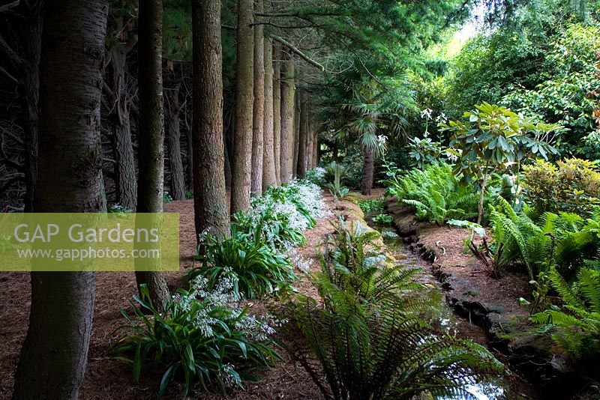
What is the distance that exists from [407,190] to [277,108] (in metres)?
3.93

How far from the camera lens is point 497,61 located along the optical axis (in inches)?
504

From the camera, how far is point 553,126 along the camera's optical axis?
646 centimetres

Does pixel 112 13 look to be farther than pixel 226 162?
No

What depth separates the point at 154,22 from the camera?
10.9 ft

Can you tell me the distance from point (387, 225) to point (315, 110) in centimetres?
969

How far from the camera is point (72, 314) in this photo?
2.10 meters

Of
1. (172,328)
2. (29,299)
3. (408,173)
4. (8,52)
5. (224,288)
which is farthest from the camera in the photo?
(408,173)

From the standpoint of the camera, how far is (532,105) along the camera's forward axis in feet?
36.6

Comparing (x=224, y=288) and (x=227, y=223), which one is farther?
(x=227, y=223)

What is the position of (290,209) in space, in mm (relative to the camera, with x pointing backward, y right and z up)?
(-6625, -153, -153)

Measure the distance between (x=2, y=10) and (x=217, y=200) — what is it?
10.5 feet

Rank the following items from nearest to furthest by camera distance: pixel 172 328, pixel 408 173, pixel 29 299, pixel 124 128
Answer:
pixel 172 328
pixel 29 299
pixel 124 128
pixel 408 173

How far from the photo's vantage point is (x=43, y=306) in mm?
2057

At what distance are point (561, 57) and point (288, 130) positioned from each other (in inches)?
299

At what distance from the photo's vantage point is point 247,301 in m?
3.92

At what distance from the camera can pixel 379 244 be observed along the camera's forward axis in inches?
282

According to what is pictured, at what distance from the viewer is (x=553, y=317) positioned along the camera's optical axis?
336 cm

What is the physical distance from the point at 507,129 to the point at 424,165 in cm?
638

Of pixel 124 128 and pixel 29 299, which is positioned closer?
pixel 29 299

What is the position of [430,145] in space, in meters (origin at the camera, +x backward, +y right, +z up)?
(-12.21, 3.95, 1.64)

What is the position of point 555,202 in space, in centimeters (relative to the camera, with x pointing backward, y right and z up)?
(-626, 395, -4)

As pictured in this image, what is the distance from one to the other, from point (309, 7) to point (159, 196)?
433 centimetres
